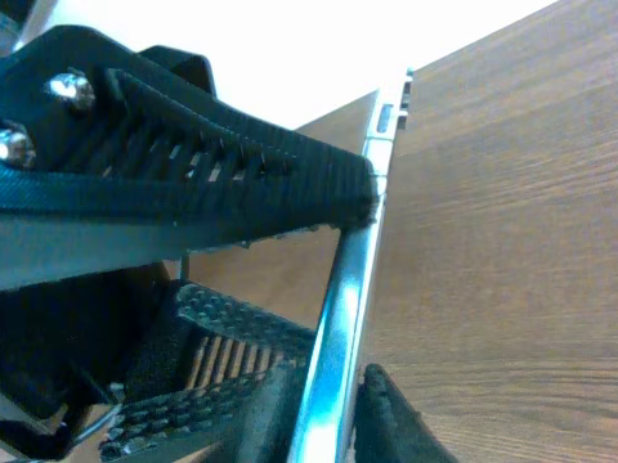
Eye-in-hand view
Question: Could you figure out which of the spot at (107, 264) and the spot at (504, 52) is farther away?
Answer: the spot at (504, 52)

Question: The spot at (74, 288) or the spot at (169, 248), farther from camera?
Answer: the spot at (74, 288)

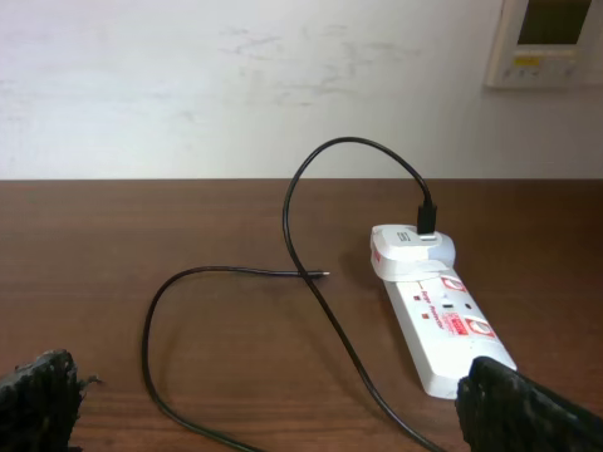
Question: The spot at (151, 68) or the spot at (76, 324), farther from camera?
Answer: the spot at (151, 68)

